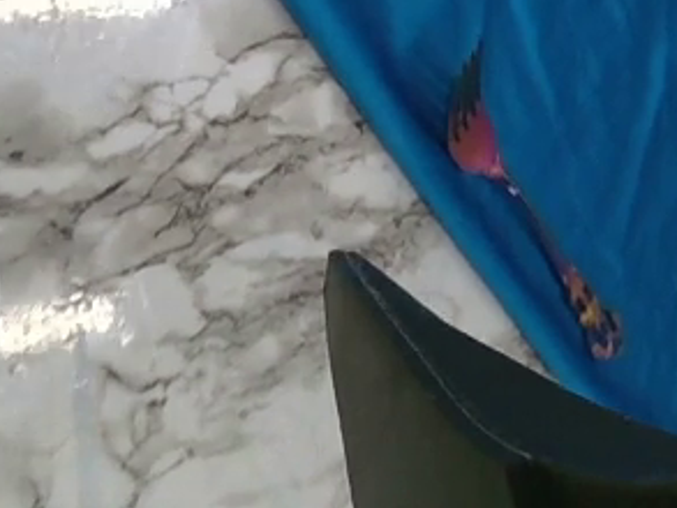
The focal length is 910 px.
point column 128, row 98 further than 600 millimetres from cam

No

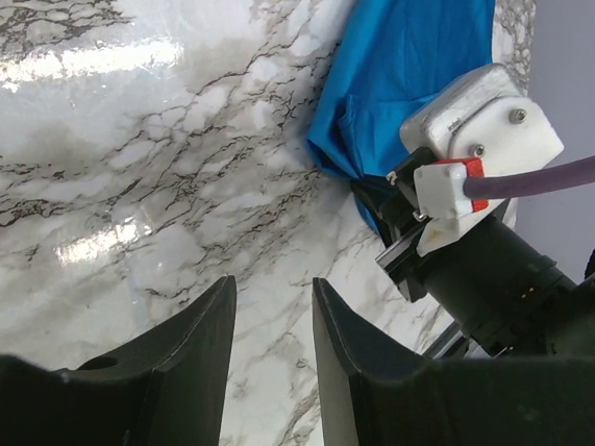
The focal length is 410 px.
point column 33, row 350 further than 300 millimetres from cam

No

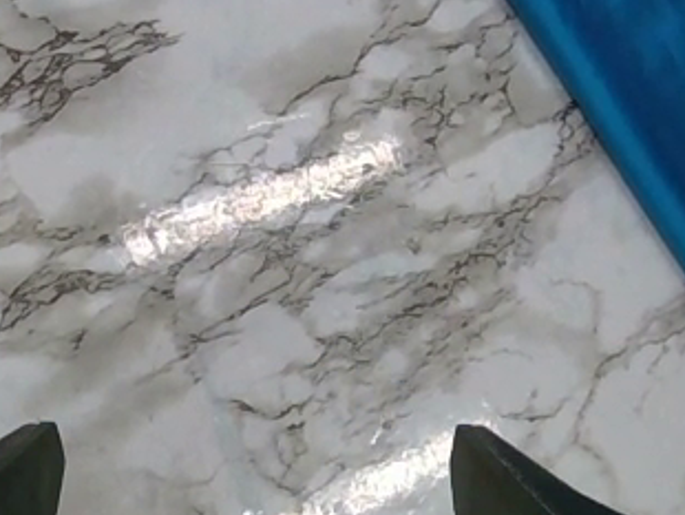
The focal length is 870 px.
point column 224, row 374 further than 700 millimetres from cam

No

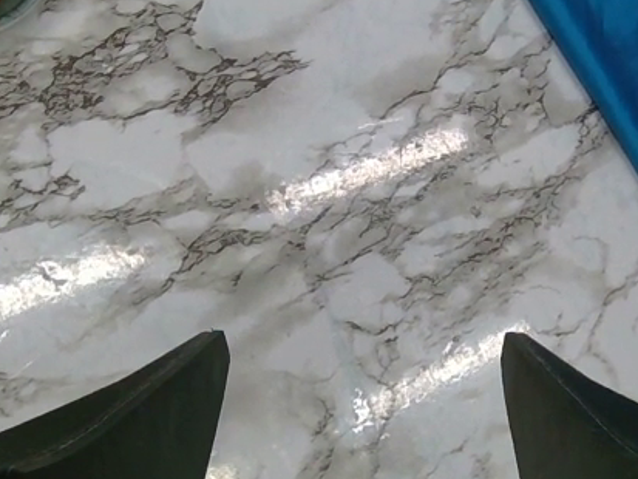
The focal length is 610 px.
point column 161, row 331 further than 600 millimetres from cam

No

